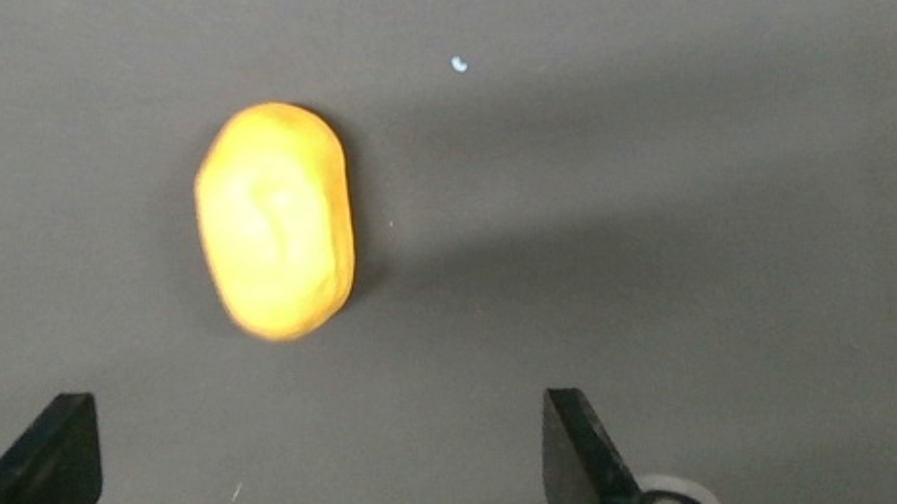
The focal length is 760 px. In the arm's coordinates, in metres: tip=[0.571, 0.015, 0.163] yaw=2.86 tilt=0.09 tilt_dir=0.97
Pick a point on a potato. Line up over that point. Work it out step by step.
Potato: at (277, 222)
Where the gripper would land: (354, 254)
Error right in the image ~ -0.026 m
Error up in the image ~ 0.018 m
Image right, in the arm's axes = (cos(yaw), sin(yaw)) = (cos(2.86), sin(2.86)) = (-0.961, 0.278)
Image up, in the arm's axes = (-sin(yaw), cos(yaw)) = (-0.278, -0.961)
Move = error right * image right + error up * image up = -0.026 * (-0.961, 0.278) + 0.018 * (-0.278, -0.961) = (0.020, -0.025) m
New position = tip + move = (0.571, 0.015) + (0.020, -0.025) = (0.591, -0.010) m
Length of the move = sqrt(0.020**2 + (-0.025)**2) = 0.032 m
Already lined up (within 0.02 m)? 0.032 >= 0.02, so no
